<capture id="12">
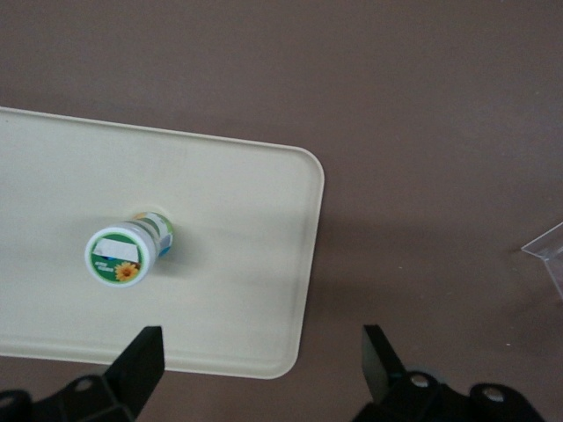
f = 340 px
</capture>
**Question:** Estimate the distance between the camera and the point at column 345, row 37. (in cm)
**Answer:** ~34.6 cm.

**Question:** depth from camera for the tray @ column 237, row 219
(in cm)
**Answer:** ~37.2 cm.

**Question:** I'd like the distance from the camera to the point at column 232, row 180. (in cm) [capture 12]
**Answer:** ~36.4 cm.

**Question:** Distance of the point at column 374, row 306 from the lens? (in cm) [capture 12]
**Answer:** ~39.8 cm.

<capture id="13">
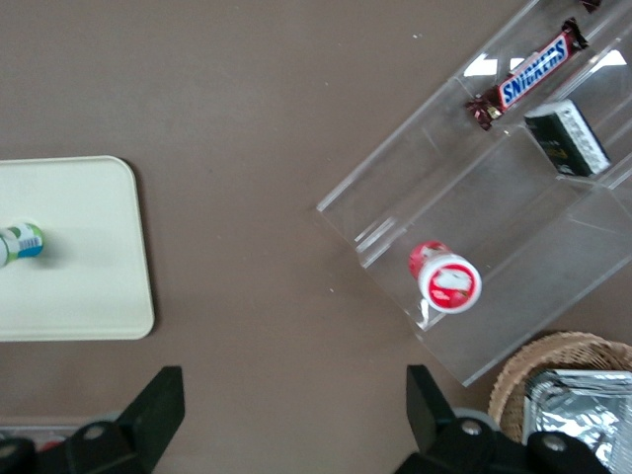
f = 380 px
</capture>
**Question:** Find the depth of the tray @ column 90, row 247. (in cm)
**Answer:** ~54.4 cm.

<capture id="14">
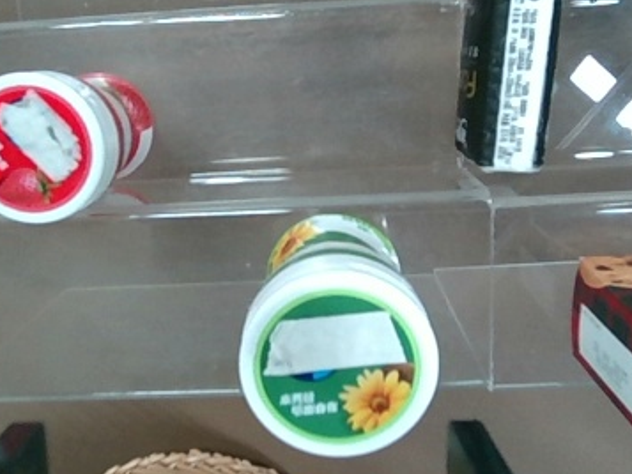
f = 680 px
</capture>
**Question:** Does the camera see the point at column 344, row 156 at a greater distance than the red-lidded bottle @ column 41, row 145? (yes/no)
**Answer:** Yes.

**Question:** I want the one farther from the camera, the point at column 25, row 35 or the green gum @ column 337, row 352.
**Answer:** The point at column 25, row 35.

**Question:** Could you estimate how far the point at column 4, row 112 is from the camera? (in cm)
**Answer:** ~23.3 cm.

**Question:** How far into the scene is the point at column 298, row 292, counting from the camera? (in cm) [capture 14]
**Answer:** ~18.5 cm.

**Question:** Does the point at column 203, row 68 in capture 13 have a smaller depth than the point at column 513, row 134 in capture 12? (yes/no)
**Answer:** No.

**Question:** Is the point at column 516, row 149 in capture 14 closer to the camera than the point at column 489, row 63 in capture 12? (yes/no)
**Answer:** Yes.

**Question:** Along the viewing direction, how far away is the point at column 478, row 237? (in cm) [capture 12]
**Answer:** ~39.0 cm.

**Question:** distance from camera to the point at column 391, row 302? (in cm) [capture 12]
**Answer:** ~39.8 cm.

